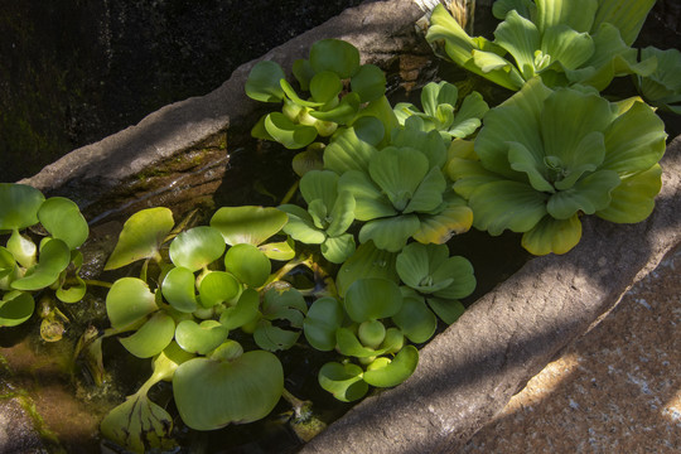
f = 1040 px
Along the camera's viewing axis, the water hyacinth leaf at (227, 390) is eighty-seven centimetres out.
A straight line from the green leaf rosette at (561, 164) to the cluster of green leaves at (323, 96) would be twenty-four centimetres long.
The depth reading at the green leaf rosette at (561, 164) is ninety-six centimetres.
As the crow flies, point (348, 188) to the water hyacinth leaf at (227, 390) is twenty-two centimetres.
